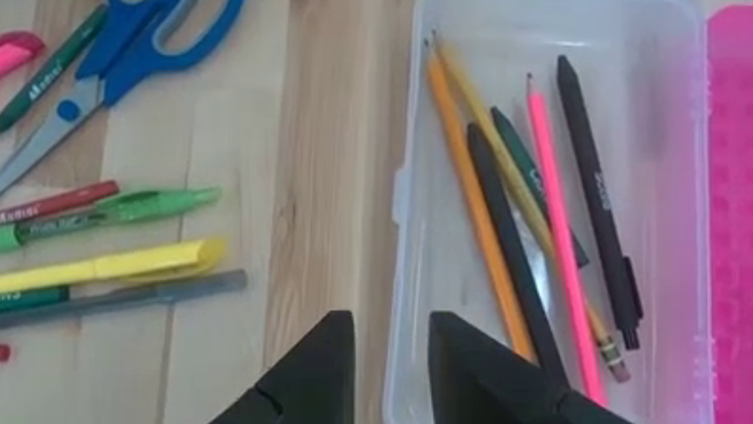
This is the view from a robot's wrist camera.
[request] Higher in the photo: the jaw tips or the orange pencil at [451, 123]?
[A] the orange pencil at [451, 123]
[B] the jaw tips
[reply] A
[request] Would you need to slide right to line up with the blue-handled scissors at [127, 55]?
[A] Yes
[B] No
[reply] B
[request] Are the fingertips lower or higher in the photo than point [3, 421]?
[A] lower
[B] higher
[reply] B
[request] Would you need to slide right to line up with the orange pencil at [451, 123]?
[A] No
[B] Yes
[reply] B
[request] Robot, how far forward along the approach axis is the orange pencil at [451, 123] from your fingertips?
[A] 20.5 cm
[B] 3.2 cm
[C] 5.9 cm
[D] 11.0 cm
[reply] A
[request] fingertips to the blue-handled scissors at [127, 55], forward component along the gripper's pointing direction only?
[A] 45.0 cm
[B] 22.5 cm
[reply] B
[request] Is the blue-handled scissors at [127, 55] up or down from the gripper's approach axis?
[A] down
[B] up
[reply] B
